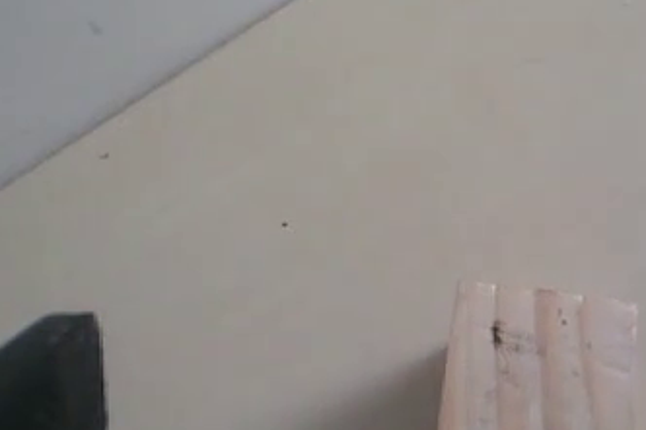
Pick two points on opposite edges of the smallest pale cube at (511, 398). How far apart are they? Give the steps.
Actual size ≈ 4.7 cm
Edges: (444, 391), (632, 412)
Size in pixels = √((632 − 444)² + (412 − 391)²) = 189 px
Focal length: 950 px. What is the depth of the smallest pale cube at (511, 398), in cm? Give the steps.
Distance = focal length × actual size ÷ size in pixels = 950 × 4.7 ÷ 189 = 23.6 cm
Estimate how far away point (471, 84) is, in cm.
34.9
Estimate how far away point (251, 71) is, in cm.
36.4
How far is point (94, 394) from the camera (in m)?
0.115
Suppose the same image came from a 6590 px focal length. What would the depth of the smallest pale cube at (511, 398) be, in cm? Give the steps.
Distance = focal length × actual size ÷ size in pixels = 6590 × 4.7 ÷ 189 = 163.9 cm
